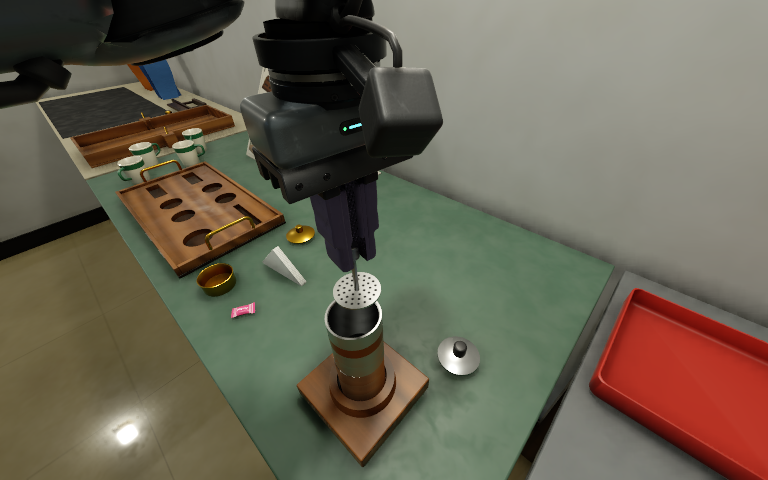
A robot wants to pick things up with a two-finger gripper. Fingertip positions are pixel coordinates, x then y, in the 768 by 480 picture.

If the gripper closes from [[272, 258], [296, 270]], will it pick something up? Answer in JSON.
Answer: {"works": false, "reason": "slips"}

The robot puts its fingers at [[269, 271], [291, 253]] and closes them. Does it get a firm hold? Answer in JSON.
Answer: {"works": true}

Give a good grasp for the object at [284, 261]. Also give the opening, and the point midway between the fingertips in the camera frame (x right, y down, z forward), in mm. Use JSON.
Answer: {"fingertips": [[269, 273], [292, 252]], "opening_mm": 61, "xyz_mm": [-185, 41, 552]}

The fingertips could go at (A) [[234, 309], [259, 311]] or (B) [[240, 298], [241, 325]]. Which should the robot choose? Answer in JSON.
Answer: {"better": "B", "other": "slips"}

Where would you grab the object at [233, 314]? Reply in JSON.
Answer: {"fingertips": [[226, 321], [262, 303]]}

